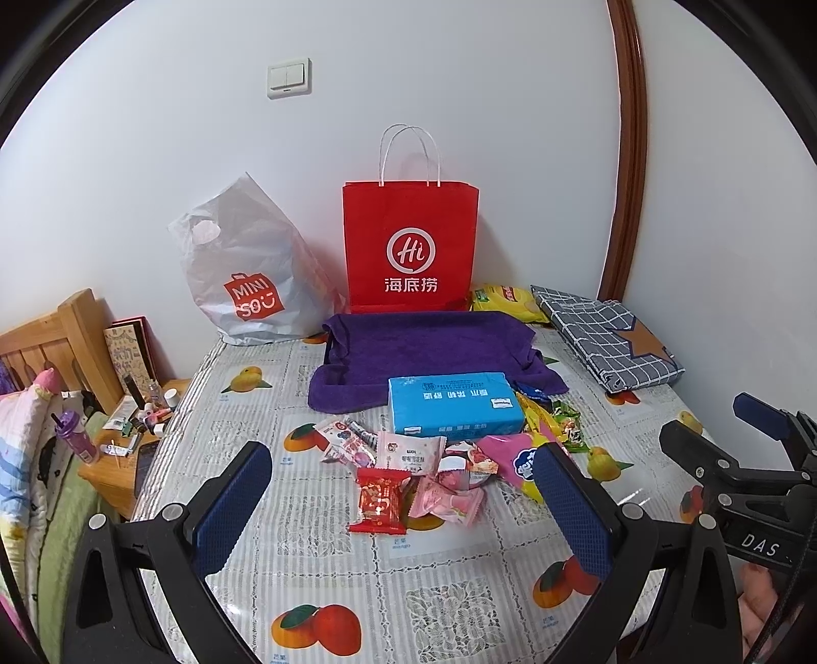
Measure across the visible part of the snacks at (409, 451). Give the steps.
Real span ≈ 3.8 cm
Opposite edges: (407, 471), (411, 436)
Span in the image = √((411 - 407)² + (471 - 436)²) = 35 px
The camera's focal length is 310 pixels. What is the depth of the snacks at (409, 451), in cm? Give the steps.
Distance from the camera = focal length · real span / span in the image = 310 · 3.8 / 35 = 33.7 cm
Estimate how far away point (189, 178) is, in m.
0.477
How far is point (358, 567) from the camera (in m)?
0.247
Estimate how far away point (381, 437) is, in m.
0.327
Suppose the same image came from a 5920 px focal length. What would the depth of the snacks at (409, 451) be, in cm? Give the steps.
Distance from the camera = focal length · real span / span in the image = 5920 · 3.8 / 35 = 642.7 cm
